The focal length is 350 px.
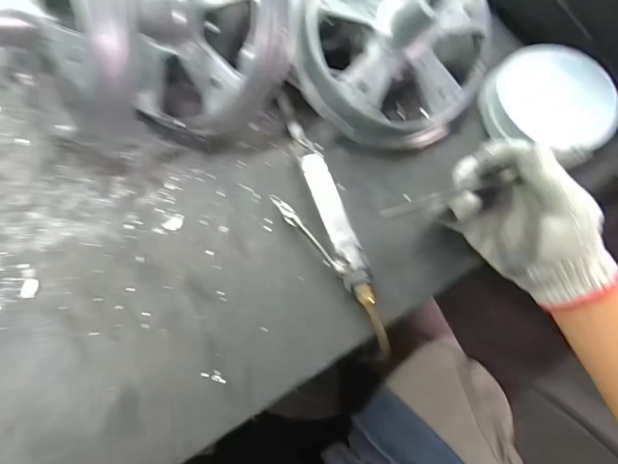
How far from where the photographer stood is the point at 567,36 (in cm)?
36.7

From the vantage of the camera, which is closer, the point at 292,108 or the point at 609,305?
the point at 609,305

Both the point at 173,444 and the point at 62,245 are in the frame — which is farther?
the point at 62,245

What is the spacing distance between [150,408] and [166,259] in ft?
0.446

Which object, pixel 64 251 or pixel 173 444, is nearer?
pixel 173 444

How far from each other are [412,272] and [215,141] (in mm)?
255

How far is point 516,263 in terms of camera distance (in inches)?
12.71

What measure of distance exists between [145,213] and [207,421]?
20.9 cm

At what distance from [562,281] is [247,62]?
0.331m

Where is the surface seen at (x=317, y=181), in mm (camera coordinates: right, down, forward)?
(8, -51, 349)

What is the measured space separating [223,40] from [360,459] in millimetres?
490

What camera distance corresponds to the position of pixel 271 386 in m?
0.322

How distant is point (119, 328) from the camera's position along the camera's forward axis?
0.332 meters

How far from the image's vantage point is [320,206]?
34.2cm

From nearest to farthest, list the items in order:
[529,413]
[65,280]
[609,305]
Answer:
[609,305] → [65,280] → [529,413]

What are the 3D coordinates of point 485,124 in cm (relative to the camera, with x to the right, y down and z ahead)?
(19.3, -11.7, 38.3)

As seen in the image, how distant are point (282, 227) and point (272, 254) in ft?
0.098

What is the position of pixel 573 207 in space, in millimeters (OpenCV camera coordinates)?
(207, -19, 275)

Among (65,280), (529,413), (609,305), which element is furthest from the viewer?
(529,413)

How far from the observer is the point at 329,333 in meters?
0.337

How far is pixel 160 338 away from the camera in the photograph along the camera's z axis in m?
0.330

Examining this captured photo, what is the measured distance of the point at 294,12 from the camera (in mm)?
320

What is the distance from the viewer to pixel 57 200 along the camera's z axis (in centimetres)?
36.2
